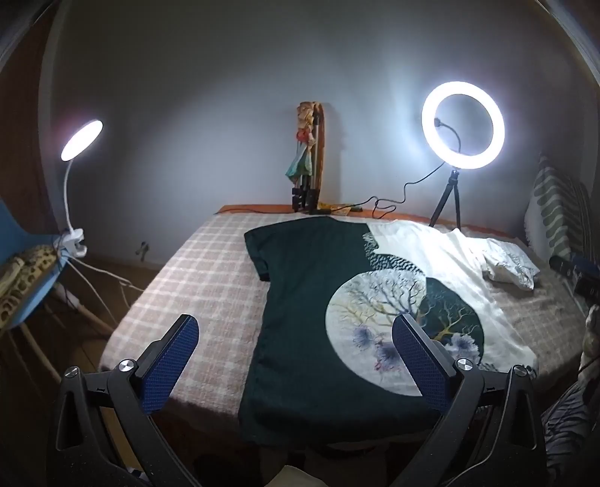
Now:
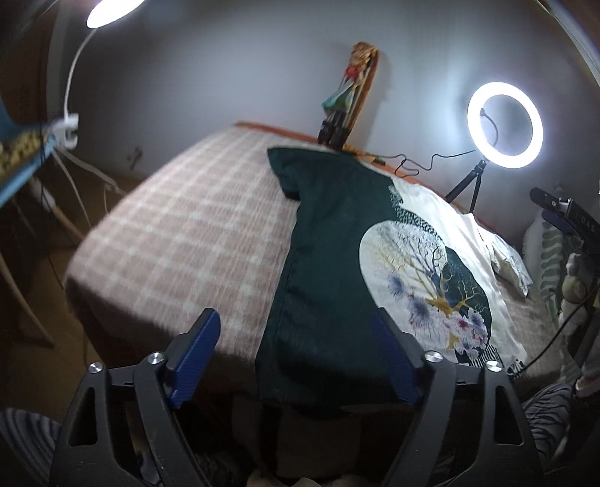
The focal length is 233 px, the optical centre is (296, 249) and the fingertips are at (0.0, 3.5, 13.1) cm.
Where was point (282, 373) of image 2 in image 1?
[258, 423]
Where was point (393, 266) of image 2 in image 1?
[360, 319]
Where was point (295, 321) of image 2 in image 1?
[264, 384]
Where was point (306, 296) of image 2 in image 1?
[275, 363]
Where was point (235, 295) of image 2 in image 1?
[221, 371]
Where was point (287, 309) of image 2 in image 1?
[258, 376]
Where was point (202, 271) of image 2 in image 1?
[196, 355]
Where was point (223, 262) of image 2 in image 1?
[212, 346]
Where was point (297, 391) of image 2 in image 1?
[272, 435]
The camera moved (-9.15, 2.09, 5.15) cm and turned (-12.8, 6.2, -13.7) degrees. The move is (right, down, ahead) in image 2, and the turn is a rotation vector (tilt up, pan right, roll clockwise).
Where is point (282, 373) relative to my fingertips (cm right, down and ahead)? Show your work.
Match in image 1: (258, 423)
Lens distortion: too large to triangulate
Estimated depth ≈ 17.4 cm
Right of the camera ≈ -1.2 cm
Down from the camera ≈ 10.3 cm
Offset = (right, down, depth) - fingertips = (-1.2, 10.3, 17.4) - (0.0, 3.5, 13.1) = (-1.2, 6.8, 4.3) cm
Would the fingertips close on that exact spot? no
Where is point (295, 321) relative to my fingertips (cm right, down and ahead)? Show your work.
Match in image 1: (264, 384)
Lens distortion: too large to triangulate
Estimated depth ≈ 20.6 cm
Right of the camera ≈ -0.1 cm
Down from the camera ≈ 6.6 cm
Offset = (right, down, depth) - fingertips = (-0.1, 6.6, 20.6) - (0.0, 3.5, 13.1) = (-0.1, 3.1, 7.5) cm
Would the fingertips close on that exact spot? no
